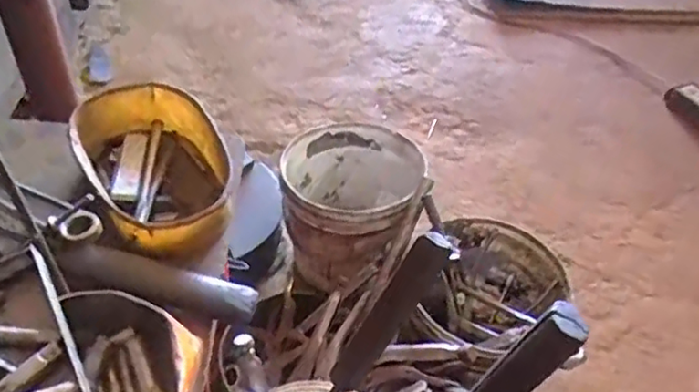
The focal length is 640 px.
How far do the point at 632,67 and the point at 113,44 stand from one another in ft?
3.385

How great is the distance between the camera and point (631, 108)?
1.202 metres

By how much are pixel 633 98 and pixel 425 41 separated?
42.1 cm

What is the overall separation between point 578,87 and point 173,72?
79.1 centimetres

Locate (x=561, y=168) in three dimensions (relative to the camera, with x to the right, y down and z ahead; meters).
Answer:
(0.379, -0.050, 1.139)

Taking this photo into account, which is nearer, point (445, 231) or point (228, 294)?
point (228, 294)

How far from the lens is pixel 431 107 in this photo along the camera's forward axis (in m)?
1.187

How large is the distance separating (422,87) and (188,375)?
905 millimetres

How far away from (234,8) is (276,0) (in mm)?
129

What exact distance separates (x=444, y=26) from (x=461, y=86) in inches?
7.64

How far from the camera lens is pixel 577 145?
1.202 m

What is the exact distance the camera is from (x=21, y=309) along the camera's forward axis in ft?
1.381

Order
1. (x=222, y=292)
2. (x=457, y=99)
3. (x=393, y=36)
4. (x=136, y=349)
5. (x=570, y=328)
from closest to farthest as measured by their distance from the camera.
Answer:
1. (x=570, y=328)
2. (x=136, y=349)
3. (x=222, y=292)
4. (x=457, y=99)
5. (x=393, y=36)

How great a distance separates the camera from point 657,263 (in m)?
0.976

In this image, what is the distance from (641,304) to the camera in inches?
36.59

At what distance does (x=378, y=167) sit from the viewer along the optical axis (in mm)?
909

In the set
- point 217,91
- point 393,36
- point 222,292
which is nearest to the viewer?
point 222,292

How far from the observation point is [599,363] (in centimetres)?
86.8

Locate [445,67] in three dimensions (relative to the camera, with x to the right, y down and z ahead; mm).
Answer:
(189, -252, 1254)

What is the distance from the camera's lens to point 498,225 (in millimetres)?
796

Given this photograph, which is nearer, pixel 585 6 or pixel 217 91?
pixel 217 91

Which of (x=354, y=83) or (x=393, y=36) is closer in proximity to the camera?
(x=354, y=83)

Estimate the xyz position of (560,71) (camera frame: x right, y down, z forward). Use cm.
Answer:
(42.8, -25.3, 129.1)
